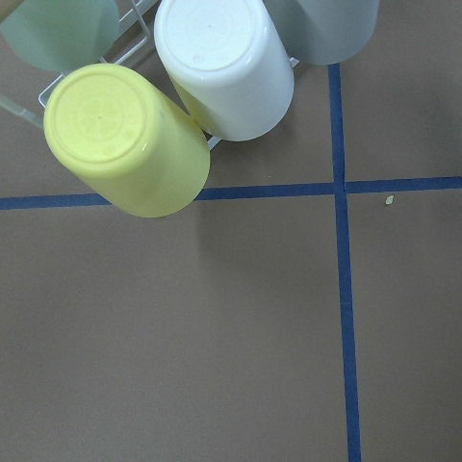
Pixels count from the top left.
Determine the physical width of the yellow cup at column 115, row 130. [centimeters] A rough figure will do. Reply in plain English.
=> To grasp the yellow cup at column 115, row 130, the gripper must open about 6 cm.
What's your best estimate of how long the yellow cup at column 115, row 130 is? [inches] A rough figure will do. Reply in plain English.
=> Measured end to end, the yellow cup at column 115, row 130 is approximately 4 in.
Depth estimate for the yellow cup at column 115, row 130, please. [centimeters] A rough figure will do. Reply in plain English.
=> The camera sees the yellow cup at column 115, row 130 at a depth of 21 cm.
